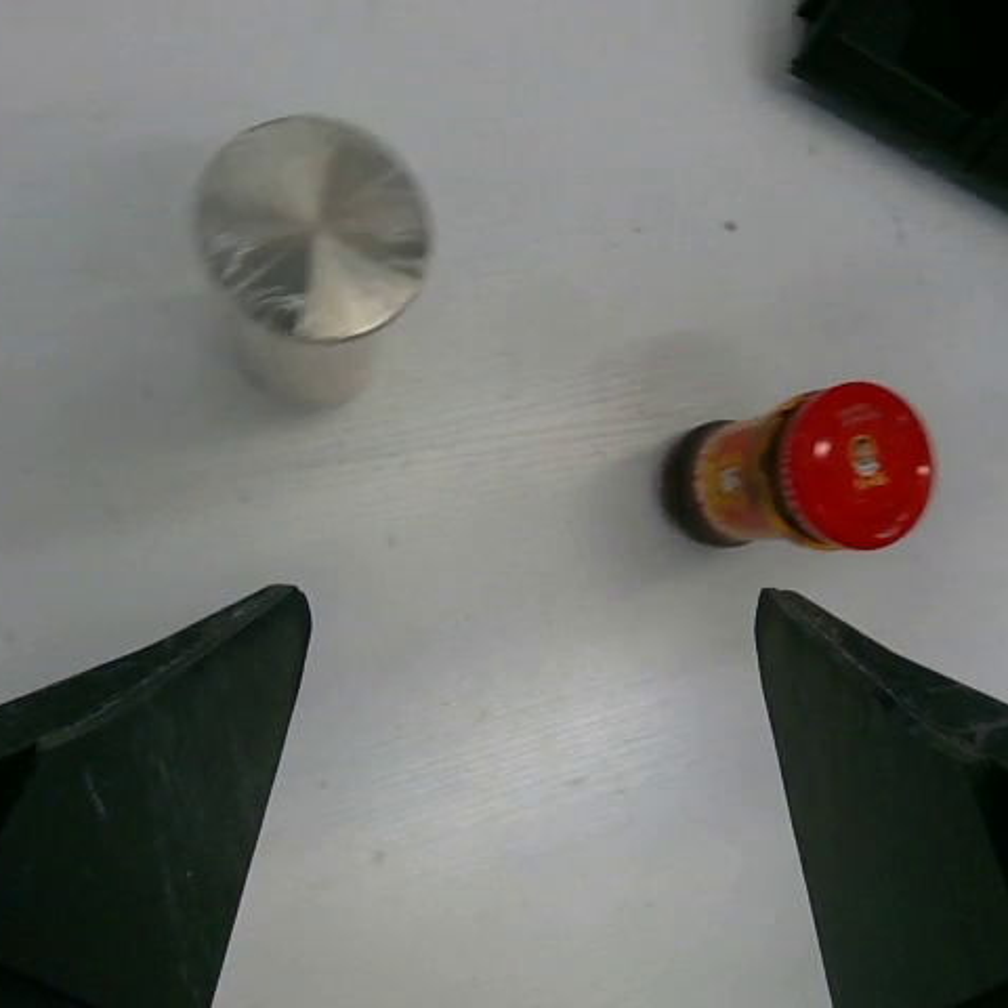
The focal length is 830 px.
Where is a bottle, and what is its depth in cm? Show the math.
Pixel: (828, 471)
Edges: (796, 397), (796, 542)
Size in pixels = 542 - 397 = 145 px
True size ~ 5.7 cm
Distance = focal length * true size / size in pixels = 830 * 5.7 / 145 = 32.6 cm
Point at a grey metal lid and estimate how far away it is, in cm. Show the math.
Pixel: (309, 211)
Edges: (229, 145), (398, 314)
Size in pixels = sqrt((398 - 229)**2 + (314 - 145)**2) = 239 px
True size ~ 6.6 cm
Distance = focal length * true size / size in pixels = 830 * 6.6 / 239 = 22.9 cm
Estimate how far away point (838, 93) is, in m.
0.45
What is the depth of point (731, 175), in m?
0.45
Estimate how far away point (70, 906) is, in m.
0.08
